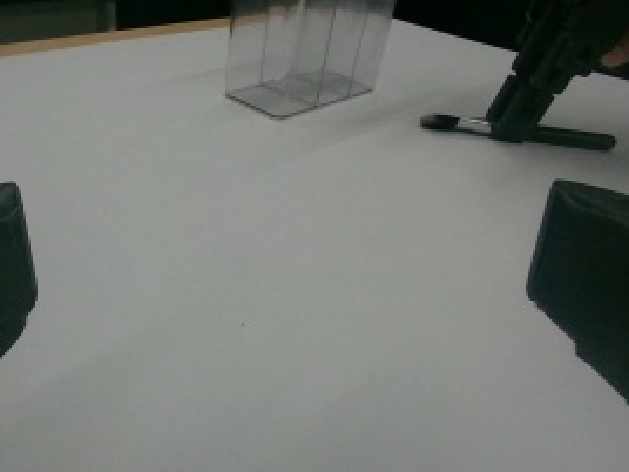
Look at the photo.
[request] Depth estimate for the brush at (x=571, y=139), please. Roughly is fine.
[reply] 0.41 m
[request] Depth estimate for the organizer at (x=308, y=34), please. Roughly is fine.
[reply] 0.34 m
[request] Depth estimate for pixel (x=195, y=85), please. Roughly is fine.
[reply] 0.40 m
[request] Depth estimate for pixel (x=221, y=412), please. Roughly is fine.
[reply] 0.16 m
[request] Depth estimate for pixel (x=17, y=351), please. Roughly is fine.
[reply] 0.16 m
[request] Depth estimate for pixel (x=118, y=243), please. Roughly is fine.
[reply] 0.22 m
